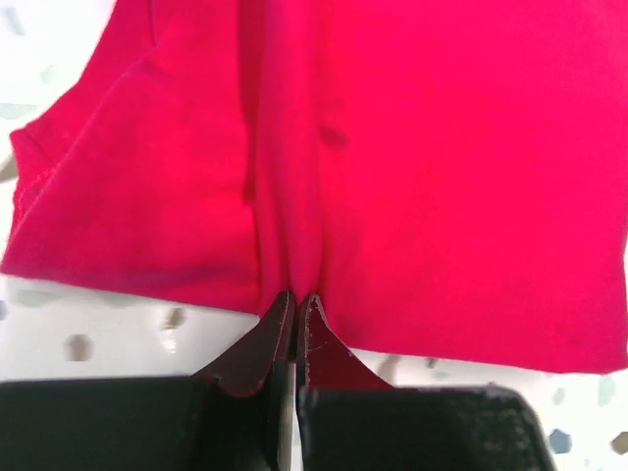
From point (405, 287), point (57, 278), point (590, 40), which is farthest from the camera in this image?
point (590, 40)

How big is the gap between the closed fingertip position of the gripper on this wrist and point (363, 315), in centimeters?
2.7

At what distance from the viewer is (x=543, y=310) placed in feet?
0.56

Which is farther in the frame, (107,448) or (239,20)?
(239,20)

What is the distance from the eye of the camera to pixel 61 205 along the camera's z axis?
0.13m

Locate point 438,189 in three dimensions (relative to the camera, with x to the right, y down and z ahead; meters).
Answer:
(0.051, -0.021, 0.166)

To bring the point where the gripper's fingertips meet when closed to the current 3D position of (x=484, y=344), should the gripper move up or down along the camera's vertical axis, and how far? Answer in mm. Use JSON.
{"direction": "down", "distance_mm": 22}

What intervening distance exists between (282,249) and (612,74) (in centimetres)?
18.1

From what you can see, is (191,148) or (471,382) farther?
(471,382)

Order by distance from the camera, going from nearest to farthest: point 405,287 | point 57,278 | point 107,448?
point 107,448
point 57,278
point 405,287

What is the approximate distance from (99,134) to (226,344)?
9.3cm

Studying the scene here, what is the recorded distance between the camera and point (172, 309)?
0.15m

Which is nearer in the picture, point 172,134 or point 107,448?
point 107,448

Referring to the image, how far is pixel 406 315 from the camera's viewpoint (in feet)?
0.52

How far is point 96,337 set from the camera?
145 mm

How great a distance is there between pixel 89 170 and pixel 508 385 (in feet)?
0.69

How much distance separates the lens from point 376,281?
0.16 metres

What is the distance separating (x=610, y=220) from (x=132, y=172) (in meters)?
0.21

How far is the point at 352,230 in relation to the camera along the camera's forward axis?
0.517 ft

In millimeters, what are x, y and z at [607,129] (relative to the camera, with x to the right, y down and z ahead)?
(138, -53, 181)

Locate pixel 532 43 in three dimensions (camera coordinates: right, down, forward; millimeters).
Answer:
(98, -90, 174)

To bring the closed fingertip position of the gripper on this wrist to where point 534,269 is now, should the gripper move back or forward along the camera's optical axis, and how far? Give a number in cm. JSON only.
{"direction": "forward", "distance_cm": 2.3}

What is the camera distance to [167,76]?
0.14 m

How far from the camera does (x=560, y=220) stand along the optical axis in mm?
175

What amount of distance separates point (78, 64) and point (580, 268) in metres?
0.23

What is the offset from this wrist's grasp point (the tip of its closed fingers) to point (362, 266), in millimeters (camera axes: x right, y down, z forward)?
(25, -13, 7)

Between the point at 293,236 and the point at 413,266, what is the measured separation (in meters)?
0.05
